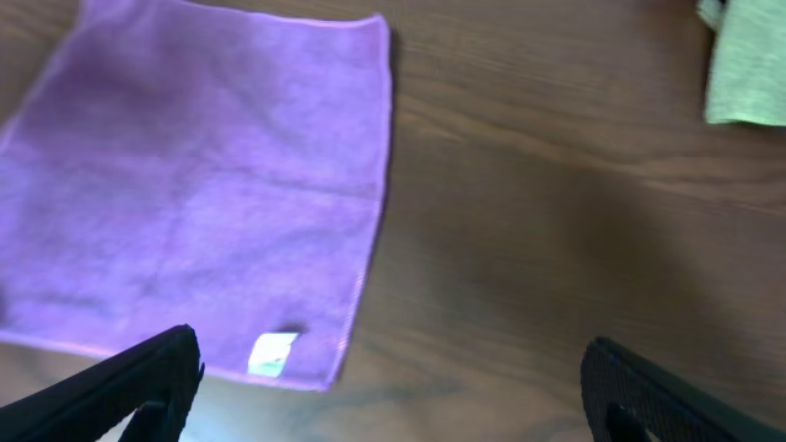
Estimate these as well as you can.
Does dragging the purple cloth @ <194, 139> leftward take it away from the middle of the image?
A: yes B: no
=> A: yes
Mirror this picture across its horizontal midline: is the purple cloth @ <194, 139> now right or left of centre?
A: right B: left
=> B: left
